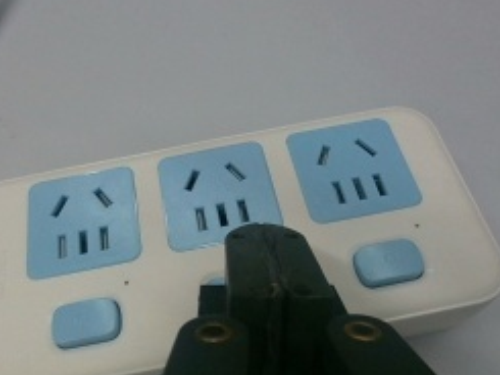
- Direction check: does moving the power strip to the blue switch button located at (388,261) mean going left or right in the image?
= right
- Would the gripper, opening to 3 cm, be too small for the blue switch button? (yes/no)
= No.
